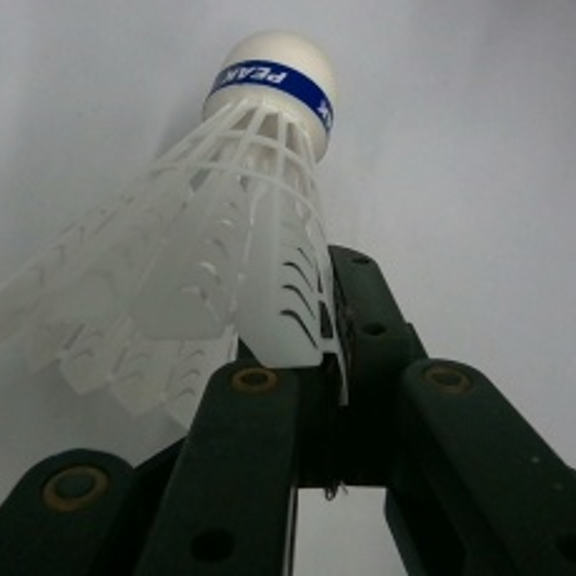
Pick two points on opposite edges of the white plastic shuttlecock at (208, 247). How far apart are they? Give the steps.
Physical span ≈ 4.0 cm
Endpoints: (138, 179), (322, 357)
Apparent span = √((322 − 138)² + (357 − 179)²) = 256 px
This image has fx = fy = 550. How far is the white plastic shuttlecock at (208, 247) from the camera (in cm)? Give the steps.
Distance = focal length × physical span ÷ apparent span = 550 × 4.0 ÷ 256 = 8.6 cm
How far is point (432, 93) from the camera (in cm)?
15.7
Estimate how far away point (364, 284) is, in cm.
9.9
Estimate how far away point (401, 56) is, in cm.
15.6
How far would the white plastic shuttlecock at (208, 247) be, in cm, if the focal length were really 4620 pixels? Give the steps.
Distance = focal length × physical span ÷ apparent span = 4620 × 4.0 ÷ 256 = 72.2 cm
